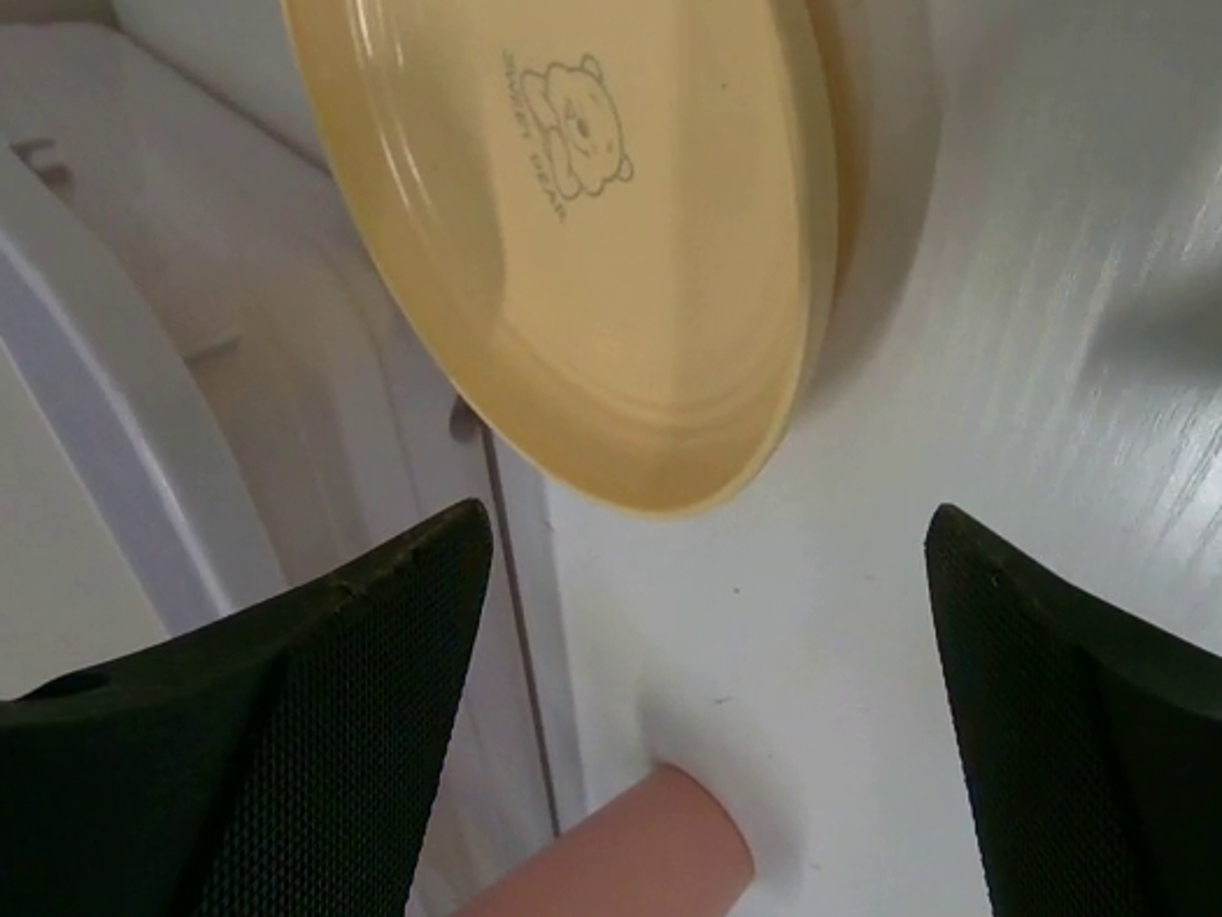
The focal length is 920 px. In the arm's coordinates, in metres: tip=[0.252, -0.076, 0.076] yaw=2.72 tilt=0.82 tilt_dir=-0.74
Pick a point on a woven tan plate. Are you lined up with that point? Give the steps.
Woven tan plate: at (559, 54)
Where the gripper would land if it went straight down: (935, 369)
Gap right in the picture ≈ -0.114 m
Gap up in the picture ≈ 0.041 m
Picture right, in the arm's axes = (cos(yaw), sin(yaw)) = (cos(2.72), sin(2.72)) = (-0.912, 0.409)
Picture up, in the arm's axes = (-sin(yaw), cos(yaw)) = (-0.409, -0.912)
Move = gap right × picture right + gap up × picture up = -0.114 × (-0.912, 0.409) + 0.041 × (-0.409, -0.912) = (0.087, -0.084) m
Target = tip + move = (0.252, -0.076) + (0.087, -0.084) = (0.339, -0.160) m
Length of the move = √(0.087² + (-0.084)²) = 0.121 m
Lined up (within 0.02 m)? 0.121 ≥ 0.02, so no
